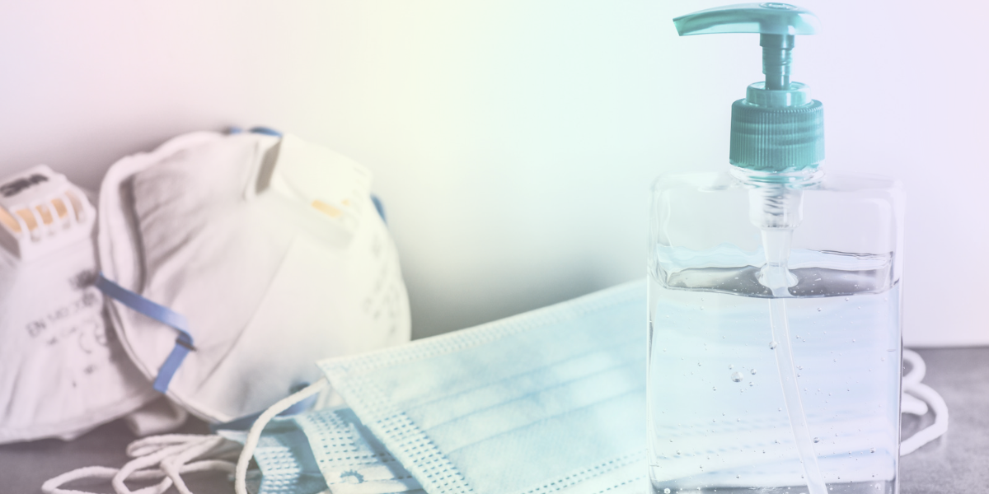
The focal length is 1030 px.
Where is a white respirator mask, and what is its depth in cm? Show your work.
Location: (246, 266)
Edge pixels: (100, 248), (405, 292)
Apparent span = sqrt((405 - 100)^2 + (292 - 248)^2) = 308 px
Real span: about 11.0 cm
Distance from the camera = focal length * real span / apparent span = 1030 * 11.0 / 308 = 36.8 cm
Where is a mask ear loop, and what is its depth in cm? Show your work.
Location: (925, 396)
Edge pixels: (916, 351), (926, 443)
Apparent span = sqrt((926 - 916)^2 + (443 - 351)^2) = 93 px
Real span: about 3.4 cm
Distance from the camera = focal length * real span / apparent span = 1030 * 3.4 / 93 = 37.7 cm
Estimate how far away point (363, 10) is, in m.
0.402
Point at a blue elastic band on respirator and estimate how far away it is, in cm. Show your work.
Location: (159, 317)
Edge pixels: (102, 272), (181, 364)
Apparent span = sqrt((181 - 102)^2 + (364 - 272)^2) = 121 px
Real span: about 4.2 cm
Distance from the camera = focal length * real span / apparent span = 1030 * 4.2 / 121 = 35.8 cm
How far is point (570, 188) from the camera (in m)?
0.422
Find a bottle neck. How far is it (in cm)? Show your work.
Location: (780, 177)
Edge pixels: (732, 176), (822, 177)
Apparent span = sqrt((822 - 732)^2 + (177 - 176)^2) = 90 px
Real span: about 2.7 cm
Distance from the camera = focal length * real span / apparent span = 1030 * 2.7 / 90 = 30.9 cm
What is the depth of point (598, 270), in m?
0.433
